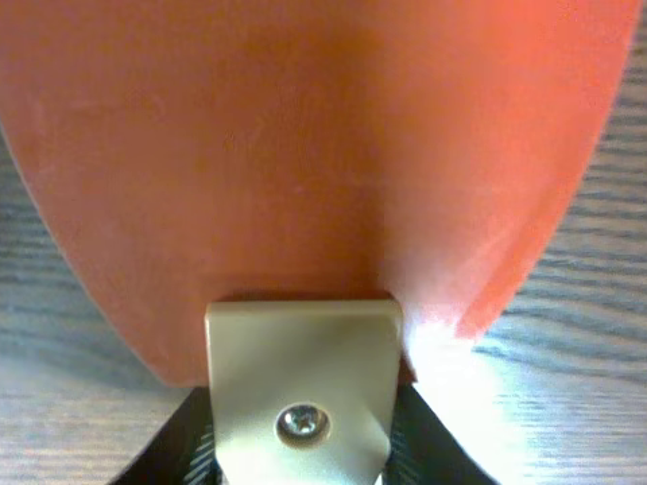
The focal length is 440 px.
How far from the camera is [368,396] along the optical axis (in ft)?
0.257

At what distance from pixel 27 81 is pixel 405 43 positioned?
0.195 ft

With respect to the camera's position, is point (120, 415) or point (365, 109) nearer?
point (365, 109)

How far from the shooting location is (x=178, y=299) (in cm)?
7.6

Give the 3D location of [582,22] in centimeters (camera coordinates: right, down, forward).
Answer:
(4.3, -3.6, 7.4)

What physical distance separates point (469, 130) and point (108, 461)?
10.6cm

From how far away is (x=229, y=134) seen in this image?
0.226 feet

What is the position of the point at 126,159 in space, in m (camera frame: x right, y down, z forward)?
(-0.032, -0.013, 0.069)

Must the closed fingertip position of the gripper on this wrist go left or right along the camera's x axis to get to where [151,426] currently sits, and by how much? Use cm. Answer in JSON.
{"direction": "left", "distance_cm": 3.3}

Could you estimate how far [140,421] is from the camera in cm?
9.7

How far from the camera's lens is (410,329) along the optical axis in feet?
0.266

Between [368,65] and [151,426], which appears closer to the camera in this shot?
[368,65]

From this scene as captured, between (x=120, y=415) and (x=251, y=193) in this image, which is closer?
(x=251, y=193)

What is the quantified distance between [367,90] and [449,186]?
0.83 inches

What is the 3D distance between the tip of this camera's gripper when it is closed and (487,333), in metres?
0.045

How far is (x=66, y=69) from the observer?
2.53 inches

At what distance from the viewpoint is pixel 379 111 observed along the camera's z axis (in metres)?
0.070

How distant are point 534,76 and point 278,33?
0.042 m

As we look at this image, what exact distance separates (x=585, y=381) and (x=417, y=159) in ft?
0.237

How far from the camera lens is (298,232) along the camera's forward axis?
0.074 metres

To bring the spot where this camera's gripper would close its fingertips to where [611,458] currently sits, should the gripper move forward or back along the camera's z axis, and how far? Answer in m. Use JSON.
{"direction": "forward", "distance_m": 0.019}

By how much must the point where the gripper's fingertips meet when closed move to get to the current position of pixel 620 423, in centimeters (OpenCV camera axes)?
(7.8, 0.9, 1.5)

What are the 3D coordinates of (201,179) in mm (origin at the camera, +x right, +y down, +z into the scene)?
(-20, -10, 70)

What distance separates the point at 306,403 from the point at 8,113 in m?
0.070

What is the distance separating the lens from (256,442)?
7.9cm
